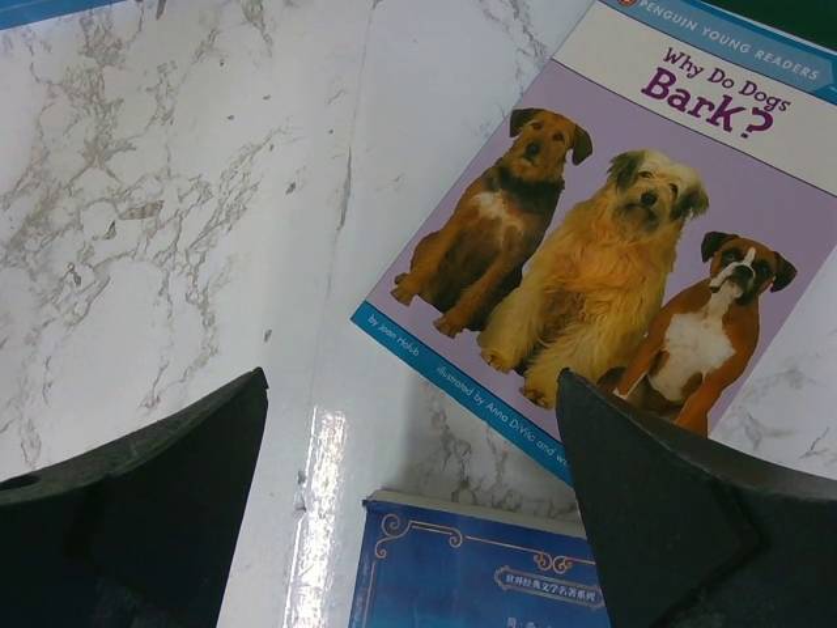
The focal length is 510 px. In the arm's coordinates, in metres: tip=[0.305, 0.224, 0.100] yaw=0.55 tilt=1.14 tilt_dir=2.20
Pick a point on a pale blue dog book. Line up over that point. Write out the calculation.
Pale blue dog book: pixel (615, 249)
Going straight down, the gripper lands at: (443, 410)
Gap right in the image ≈ 0.080 m
Gap up in the image ≈ 0.069 m
Image right, in the arm's axes = (cos(yaw), sin(yaw)) = (cos(0.55), sin(0.55)) = (0.853, 0.523)
Image up, in the arm's axes = (-sin(yaw), cos(yaw)) = (-0.523, 0.853)
Move = gap right × image right + gap up × image up = 0.080 × (0.853, 0.523) + 0.069 × (-0.523, 0.853) = (0.032, 0.101) m
Goal = tip + move = (0.305, 0.224) + (0.032, 0.101) = (0.337, 0.325) m
Distance to move = √(0.032² + 0.101²) = 0.106 m
Already lined up (within 0.02 m)? 0.106 ≥ 0.02, so no
